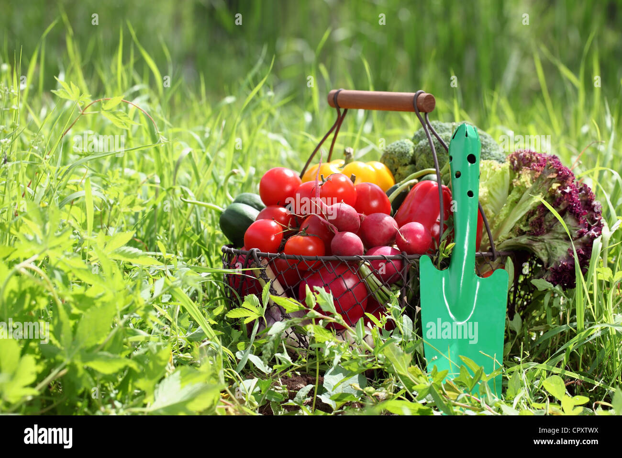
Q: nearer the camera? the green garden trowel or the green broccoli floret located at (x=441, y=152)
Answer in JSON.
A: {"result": "green garden trowel"}
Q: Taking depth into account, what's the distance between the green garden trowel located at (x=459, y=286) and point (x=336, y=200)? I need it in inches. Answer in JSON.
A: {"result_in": 6.4}
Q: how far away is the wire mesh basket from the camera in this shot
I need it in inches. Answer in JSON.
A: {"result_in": 32.9}
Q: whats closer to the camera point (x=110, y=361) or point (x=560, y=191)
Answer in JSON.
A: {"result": "point (x=110, y=361)"}
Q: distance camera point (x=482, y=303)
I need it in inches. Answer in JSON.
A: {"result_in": 33.3}
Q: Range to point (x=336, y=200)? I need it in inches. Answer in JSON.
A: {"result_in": 34.3}
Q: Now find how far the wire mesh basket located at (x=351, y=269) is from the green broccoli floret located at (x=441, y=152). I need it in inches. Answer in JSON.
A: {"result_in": 11.4}
